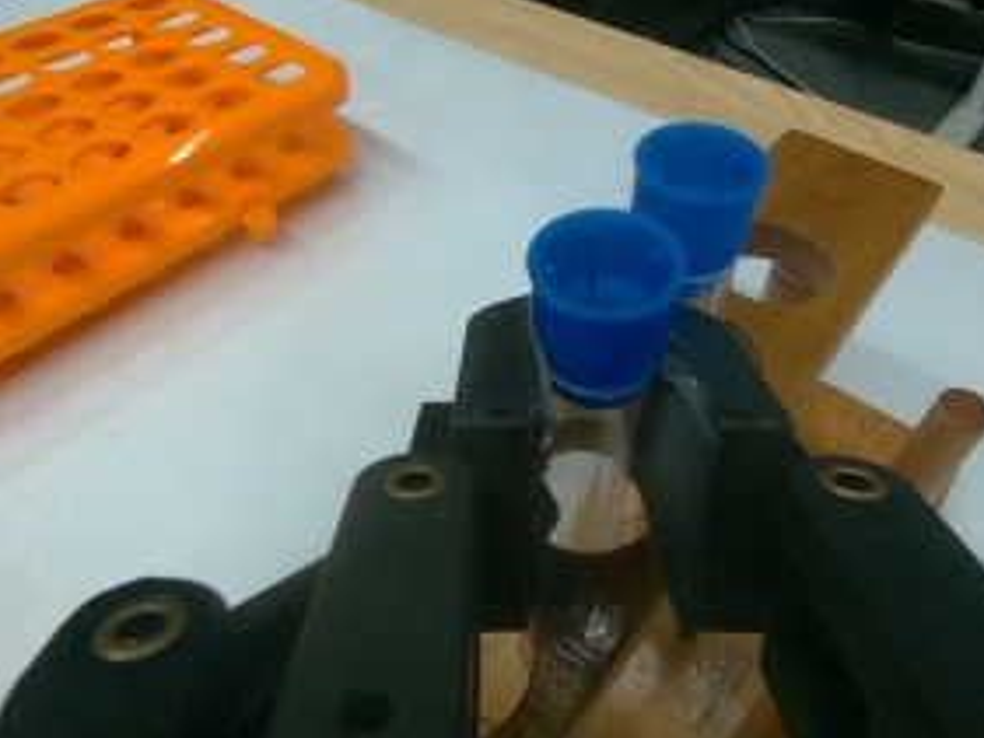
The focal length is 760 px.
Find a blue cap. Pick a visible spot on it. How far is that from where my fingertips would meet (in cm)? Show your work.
Where the fingertips would meet: pixel (573, 368), depth: about 11.2 cm
Blue cap: pixel (604, 260), depth: about 8.0 cm
Forward = object depth - fingertip depth = 8.0 - 11.2 = -3.2 cm
Right of the fingertips: about 0.1 cm
Down from the fingertips: about -1.3 cm
Straight-line distance = sqrt(forward^2 + right^2 + down^2) = sqrt((-3.2)^2 + 0.1^2 + (-1.3)^2) = 3.5 cm
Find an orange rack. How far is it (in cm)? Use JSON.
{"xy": [5, 176], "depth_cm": 22.3}
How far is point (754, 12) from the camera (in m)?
1.832
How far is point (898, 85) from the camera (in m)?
1.607
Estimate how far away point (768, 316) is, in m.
0.132
